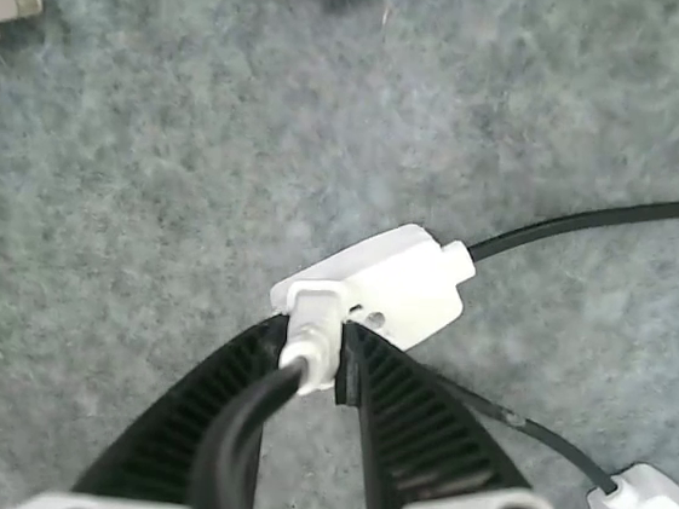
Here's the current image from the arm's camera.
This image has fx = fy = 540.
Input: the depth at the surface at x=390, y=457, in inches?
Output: 3.6 in
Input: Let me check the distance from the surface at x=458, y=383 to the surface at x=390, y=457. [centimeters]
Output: 10.4 cm
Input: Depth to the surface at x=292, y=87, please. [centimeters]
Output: 14.6 cm
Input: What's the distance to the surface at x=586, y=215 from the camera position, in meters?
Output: 0.161 m
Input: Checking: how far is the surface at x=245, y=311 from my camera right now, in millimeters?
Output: 176 mm
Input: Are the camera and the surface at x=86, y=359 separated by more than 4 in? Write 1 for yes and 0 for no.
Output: 1
